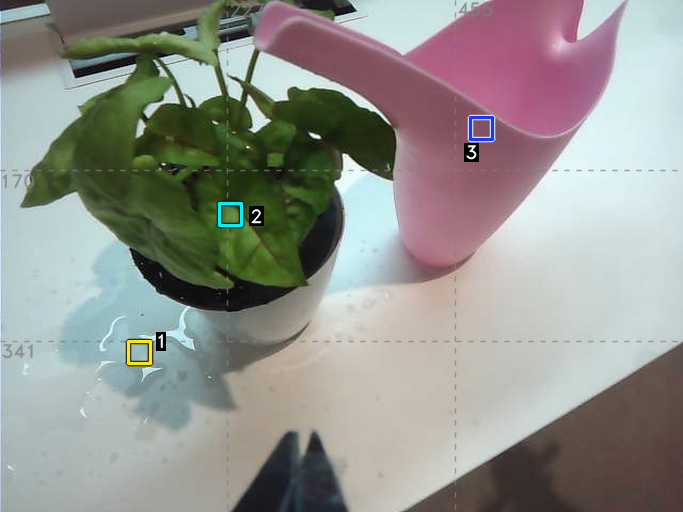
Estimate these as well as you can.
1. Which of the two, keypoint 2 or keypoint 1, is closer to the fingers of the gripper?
Keypoint 2.
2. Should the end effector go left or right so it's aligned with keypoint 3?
Right.
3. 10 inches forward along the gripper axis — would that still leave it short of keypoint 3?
No.
